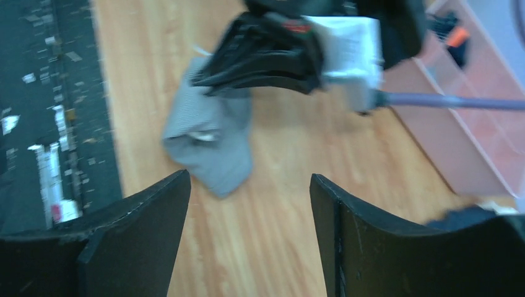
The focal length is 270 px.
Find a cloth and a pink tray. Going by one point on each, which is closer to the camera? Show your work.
Cloth: pixel (208, 124), depth ≈ 25.2 cm
Pink tray: pixel (471, 139), depth ≈ 37.7 cm
Depths: 25.2 < 37.7
Closer: cloth
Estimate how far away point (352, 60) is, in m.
0.169
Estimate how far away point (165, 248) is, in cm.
11.1
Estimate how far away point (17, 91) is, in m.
0.234
